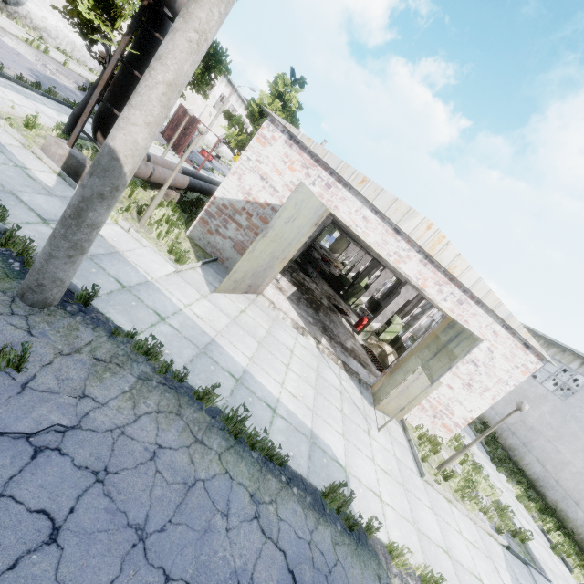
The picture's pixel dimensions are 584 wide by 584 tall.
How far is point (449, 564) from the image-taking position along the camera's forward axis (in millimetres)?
6133

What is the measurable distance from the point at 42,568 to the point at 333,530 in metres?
3.95

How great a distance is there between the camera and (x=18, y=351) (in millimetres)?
3352

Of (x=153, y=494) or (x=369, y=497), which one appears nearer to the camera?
(x=153, y=494)

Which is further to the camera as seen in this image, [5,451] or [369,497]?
[369,497]

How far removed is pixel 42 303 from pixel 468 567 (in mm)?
9909

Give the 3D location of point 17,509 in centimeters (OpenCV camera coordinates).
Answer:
(-242, 192, 258)

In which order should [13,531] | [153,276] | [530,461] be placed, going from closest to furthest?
[13,531] → [153,276] → [530,461]

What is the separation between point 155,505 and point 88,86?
88.2 feet

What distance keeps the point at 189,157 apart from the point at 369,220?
75.5 ft

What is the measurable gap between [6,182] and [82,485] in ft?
20.9

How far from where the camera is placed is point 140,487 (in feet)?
11.0

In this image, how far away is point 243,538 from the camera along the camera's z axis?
3.69 m

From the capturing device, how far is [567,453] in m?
16.5

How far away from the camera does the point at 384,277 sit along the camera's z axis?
21.4 meters

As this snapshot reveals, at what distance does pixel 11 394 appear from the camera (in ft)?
10.5

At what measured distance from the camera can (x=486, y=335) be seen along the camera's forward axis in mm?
10172

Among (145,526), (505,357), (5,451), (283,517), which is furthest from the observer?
(505,357)

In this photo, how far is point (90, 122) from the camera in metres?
13.4

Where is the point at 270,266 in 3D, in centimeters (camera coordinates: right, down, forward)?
(-71, -83, 969)

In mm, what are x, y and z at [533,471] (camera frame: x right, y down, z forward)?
(14232, 10573, 17219)

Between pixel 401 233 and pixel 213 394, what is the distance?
7.91 m

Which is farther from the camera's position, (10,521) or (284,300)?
(284,300)
